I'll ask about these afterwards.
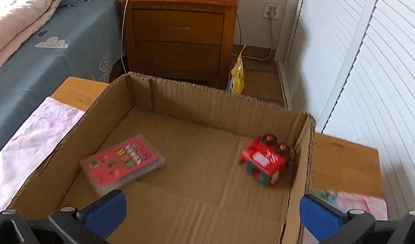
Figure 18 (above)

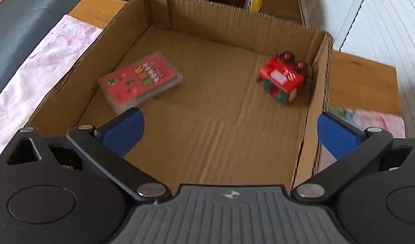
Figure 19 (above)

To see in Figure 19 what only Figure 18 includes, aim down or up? up
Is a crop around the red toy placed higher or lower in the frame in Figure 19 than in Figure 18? higher
